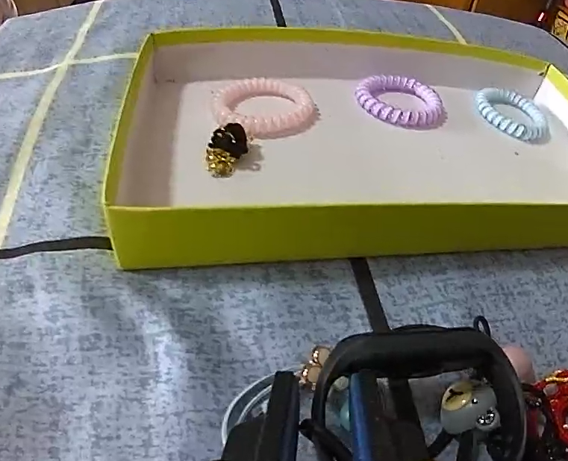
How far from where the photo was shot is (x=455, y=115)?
261mm

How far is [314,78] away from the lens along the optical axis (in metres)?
0.28

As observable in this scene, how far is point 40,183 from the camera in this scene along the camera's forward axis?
0.649 feet

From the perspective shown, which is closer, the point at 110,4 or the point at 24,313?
the point at 24,313

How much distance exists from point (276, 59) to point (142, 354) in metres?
0.19

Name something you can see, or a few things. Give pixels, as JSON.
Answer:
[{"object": "black band", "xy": [418, 350]}]

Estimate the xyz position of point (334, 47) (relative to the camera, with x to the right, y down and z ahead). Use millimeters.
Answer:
(29, -113, 265)

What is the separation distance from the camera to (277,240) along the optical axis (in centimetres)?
16.6

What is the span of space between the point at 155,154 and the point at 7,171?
0.08m

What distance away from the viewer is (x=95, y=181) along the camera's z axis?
0.662 ft

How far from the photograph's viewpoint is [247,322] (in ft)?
0.52

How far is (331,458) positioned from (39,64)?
0.31m

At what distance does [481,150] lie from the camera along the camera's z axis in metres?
0.24

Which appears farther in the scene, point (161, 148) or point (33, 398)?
point (161, 148)

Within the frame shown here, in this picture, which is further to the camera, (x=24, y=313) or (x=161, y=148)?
(x=161, y=148)

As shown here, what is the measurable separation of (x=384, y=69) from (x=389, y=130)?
0.06 metres

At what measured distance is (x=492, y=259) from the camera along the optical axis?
188 millimetres

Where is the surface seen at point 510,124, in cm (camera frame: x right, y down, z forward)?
(13.7, -6.8, 25.2)
